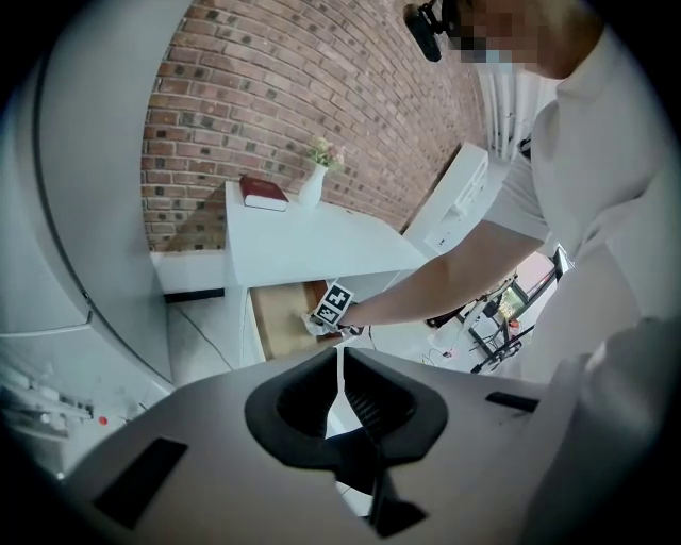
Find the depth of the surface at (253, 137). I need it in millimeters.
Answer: 544 millimeters.
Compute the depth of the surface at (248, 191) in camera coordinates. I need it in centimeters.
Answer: 50.2 centimeters.
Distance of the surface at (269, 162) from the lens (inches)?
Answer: 26.4 inches.
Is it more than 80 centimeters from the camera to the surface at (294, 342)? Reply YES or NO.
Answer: NO.
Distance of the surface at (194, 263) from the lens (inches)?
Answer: 29.0 inches.
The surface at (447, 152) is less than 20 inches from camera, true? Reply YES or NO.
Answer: NO.
